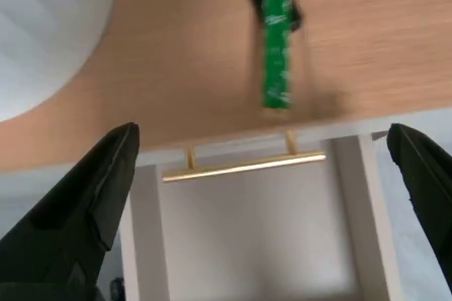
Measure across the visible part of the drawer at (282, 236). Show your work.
Physical size ≈ 35.8 cm
Edge pixels: (122, 254), (390, 224)
Size in pixels = sqrt((390 - 122)^2 + (254 - 224)^2) = 270 px
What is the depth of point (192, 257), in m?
0.57
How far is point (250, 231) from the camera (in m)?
0.58
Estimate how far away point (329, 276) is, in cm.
56.1
